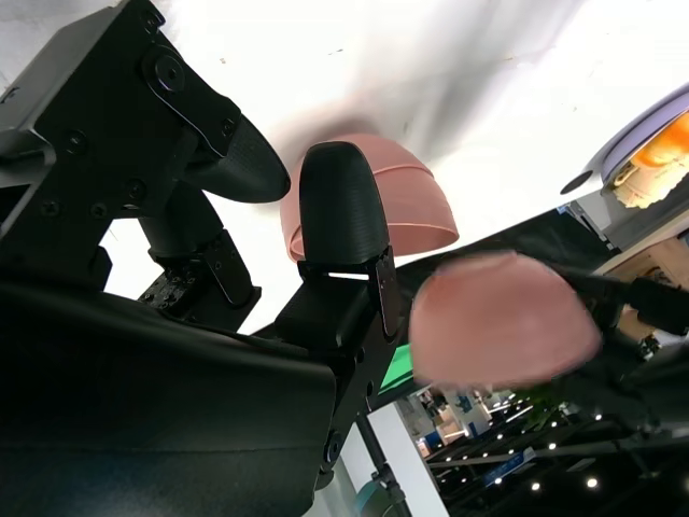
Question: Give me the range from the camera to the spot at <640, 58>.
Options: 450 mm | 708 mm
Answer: 450 mm

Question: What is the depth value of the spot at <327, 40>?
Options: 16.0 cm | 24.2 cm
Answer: 24.2 cm

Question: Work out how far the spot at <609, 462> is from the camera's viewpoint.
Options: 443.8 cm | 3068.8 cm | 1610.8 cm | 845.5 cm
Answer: 443.8 cm

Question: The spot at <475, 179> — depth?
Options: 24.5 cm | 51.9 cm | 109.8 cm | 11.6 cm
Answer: 51.9 cm

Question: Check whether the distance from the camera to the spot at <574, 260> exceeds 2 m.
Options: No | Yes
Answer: No

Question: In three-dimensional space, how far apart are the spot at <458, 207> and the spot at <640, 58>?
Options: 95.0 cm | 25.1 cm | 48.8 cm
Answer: 25.1 cm

